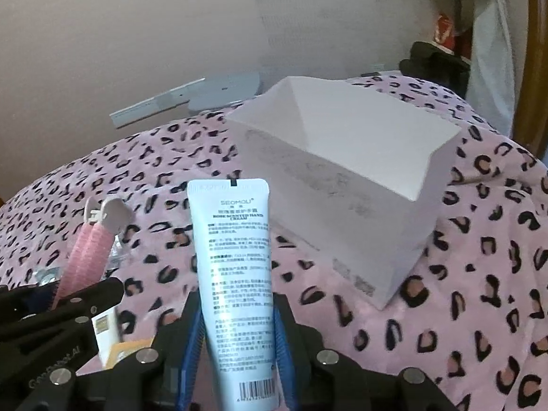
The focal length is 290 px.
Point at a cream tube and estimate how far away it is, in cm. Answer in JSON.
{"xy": [230, 211], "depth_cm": 12.3}
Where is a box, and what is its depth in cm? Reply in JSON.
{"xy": [321, 137], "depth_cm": 32.6}
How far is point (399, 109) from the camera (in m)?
0.213
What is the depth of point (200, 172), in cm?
50.5
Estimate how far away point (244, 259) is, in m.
0.113
